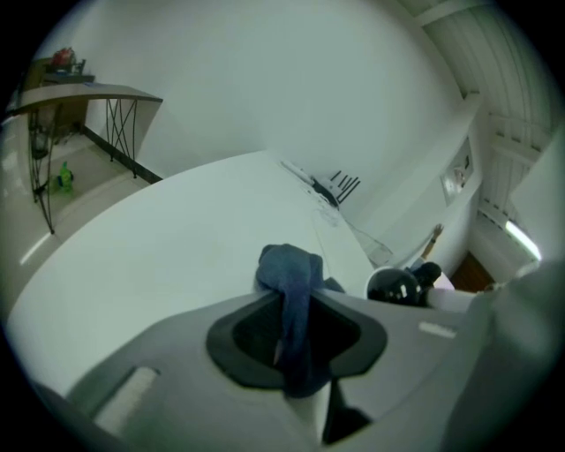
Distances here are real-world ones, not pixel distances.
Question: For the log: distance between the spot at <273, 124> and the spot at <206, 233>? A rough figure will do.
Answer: Best guess: 929 mm.

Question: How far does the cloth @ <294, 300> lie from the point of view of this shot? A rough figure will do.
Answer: 97 mm or so.

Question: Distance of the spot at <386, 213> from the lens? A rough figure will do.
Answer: Looks like 981 mm.

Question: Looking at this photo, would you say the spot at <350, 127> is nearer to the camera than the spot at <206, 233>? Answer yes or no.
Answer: No

